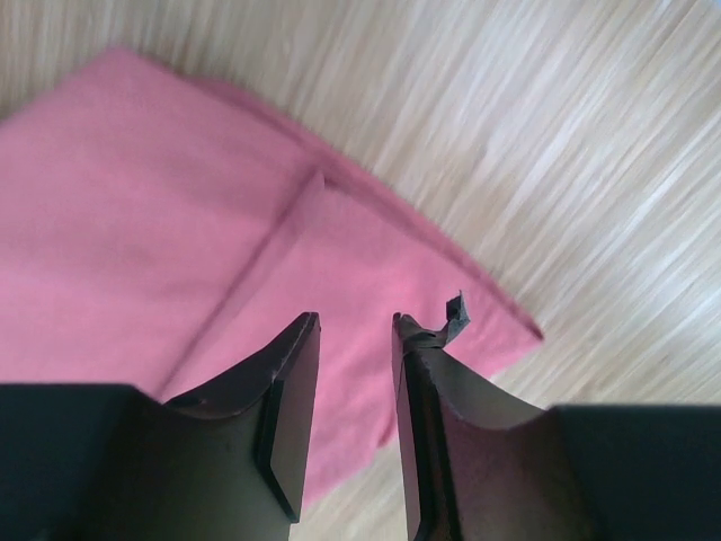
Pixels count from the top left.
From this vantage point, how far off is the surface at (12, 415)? 0.033 m
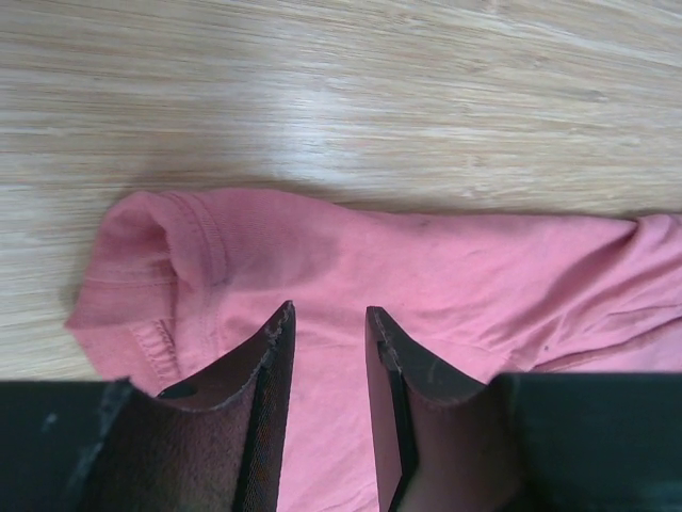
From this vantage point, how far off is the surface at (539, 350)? 0.286 m
